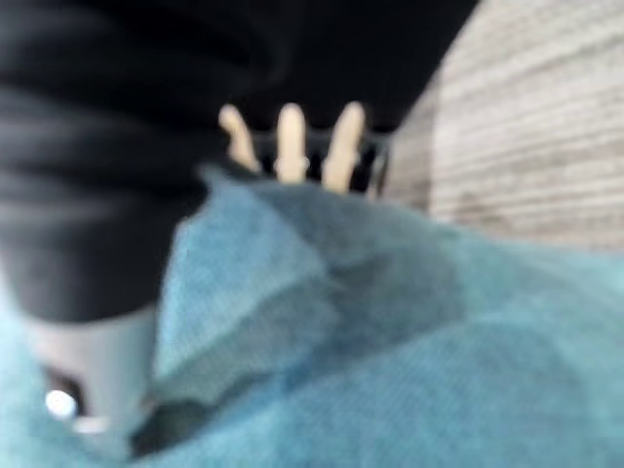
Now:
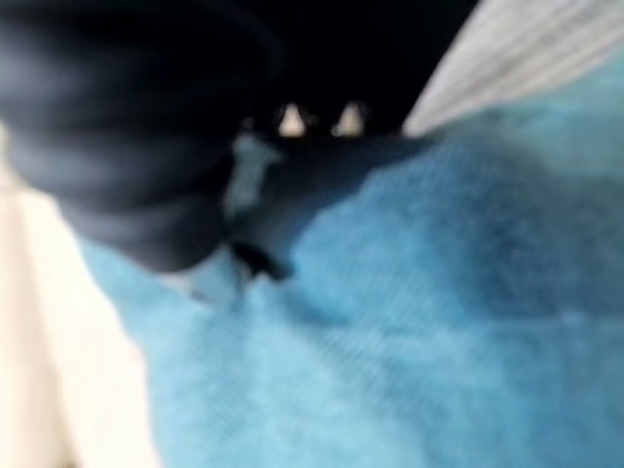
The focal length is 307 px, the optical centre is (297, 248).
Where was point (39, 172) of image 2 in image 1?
moved
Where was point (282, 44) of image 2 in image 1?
on the gripper
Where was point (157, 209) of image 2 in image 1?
on the gripper
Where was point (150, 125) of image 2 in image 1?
on the gripper
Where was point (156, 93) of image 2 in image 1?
on the gripper
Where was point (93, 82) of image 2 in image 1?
on the gripper
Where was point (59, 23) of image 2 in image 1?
on the gripper
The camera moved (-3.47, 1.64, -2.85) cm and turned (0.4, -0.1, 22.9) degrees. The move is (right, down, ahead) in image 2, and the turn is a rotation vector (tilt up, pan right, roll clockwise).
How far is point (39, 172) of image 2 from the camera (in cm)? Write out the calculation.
Match in image 1: it moved, so can't triangulate
Depth by eye ≈ 5.9 cm
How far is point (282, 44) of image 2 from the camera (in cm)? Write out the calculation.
Match in image 1: it moves with the camera, so can't triangulate
Depth by eye ≈ 7.1 cm
